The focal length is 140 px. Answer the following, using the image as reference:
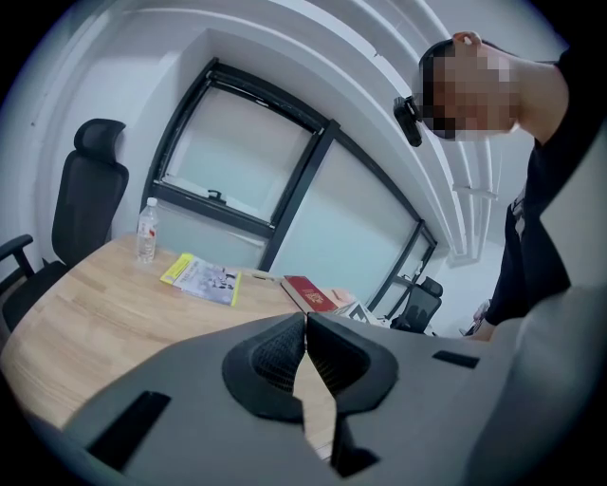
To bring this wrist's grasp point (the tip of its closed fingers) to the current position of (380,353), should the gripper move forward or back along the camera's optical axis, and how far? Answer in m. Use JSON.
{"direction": "back", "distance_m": 0.058}

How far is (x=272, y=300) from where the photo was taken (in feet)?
1.884

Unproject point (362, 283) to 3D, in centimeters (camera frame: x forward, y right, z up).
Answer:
(169.4, 73.4, -51.8)

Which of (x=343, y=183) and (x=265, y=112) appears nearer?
(x=265, y=112)

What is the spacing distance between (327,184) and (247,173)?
0.607 m

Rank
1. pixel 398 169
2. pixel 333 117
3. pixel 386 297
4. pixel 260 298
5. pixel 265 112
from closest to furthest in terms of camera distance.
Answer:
pixel 260 298 < pixel 265 112 < pixel 333 117 < pixel 398 169 < pixel 386 297

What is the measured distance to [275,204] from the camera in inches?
39.13

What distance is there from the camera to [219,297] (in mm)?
422

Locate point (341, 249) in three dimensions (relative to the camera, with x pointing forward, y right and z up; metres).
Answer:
(1.363, 0.364, -0.067)

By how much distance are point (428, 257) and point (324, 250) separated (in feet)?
7.450

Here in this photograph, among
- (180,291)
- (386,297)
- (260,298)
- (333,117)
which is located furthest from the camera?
(386,297)

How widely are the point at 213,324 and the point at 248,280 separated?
0.287 meters

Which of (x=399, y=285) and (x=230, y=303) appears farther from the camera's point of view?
(x=399, y=285)

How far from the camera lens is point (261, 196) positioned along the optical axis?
94.4cm

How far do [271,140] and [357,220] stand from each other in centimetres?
98.4

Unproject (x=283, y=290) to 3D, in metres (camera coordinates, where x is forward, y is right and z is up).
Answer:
(0.679, -0.105, -0.240)

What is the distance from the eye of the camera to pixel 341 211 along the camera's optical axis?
47.81 inches

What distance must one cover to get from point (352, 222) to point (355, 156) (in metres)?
0.590

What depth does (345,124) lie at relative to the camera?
81.9 cm

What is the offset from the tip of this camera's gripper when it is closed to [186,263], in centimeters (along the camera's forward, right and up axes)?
(35.9, -47.4, -3.0)

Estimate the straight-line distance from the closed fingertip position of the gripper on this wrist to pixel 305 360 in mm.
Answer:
396

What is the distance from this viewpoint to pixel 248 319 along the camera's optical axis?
42.2 centimetres

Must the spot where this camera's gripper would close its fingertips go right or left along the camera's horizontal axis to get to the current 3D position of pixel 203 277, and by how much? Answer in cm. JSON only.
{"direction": "left", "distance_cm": 38.4}

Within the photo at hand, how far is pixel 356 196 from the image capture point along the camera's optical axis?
1211 mm

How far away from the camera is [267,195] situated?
3.130 ft

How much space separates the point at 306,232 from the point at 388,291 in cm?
183.8

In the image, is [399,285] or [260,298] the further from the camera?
[399,285]
